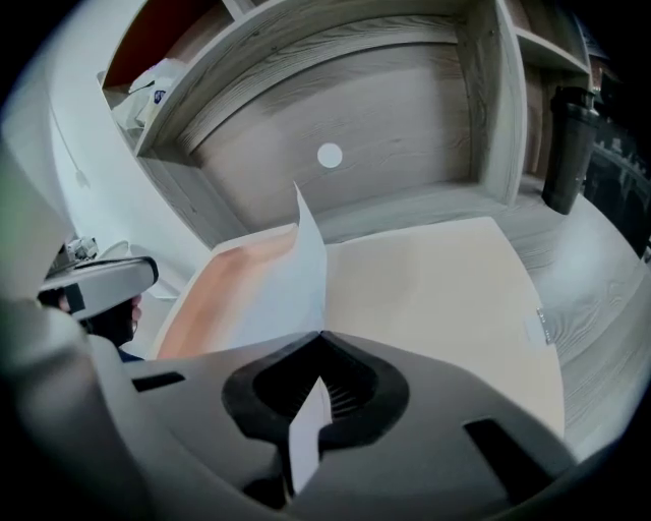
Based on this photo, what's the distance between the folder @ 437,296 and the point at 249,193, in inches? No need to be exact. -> I'd say 17 in.
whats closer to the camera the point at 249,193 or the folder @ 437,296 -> The folder @ 437,296 is nearer the lens.
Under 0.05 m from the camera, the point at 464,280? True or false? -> false
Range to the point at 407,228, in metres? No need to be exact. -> 0.21 m from the camera.
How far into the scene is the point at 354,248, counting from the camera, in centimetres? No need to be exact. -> The camera is 23 cm from the point at 354,248.
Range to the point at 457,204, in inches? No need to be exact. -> Roughly 8 in.
